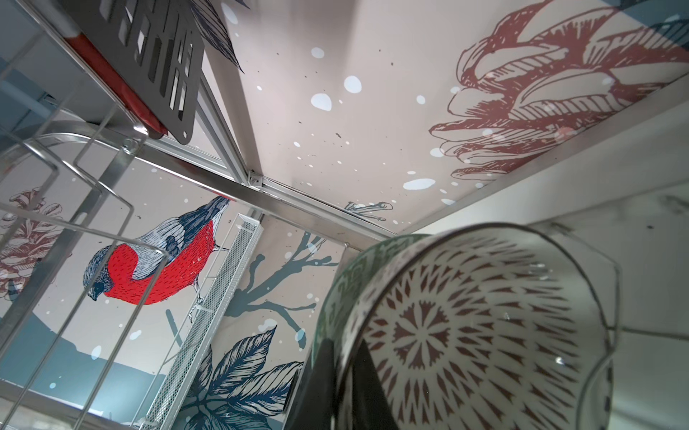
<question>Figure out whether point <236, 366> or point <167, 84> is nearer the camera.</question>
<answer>Point <167, 84></answer>
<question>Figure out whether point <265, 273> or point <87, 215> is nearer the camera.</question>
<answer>Point <87, 215></answer>
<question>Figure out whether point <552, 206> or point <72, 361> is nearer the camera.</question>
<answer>Point <552, 206></answer>
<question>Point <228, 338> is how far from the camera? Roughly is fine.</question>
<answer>570 millimeters</answer>
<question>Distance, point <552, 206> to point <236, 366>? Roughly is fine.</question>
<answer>648 millimeters</answer>
